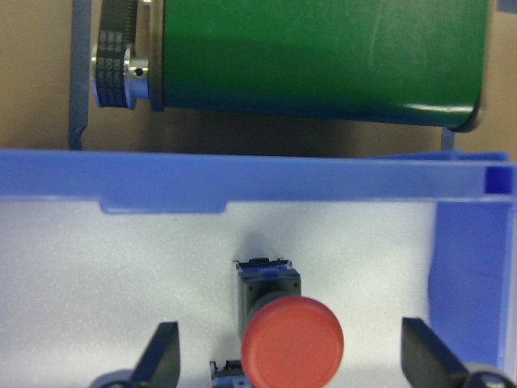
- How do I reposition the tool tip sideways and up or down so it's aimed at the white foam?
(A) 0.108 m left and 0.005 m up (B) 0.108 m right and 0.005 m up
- (A) 0.108 m left and 0.005 m up
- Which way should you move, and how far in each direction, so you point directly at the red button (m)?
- 0.003 m right and 0.008 m down
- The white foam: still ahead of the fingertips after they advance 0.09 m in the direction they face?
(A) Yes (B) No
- (B) No
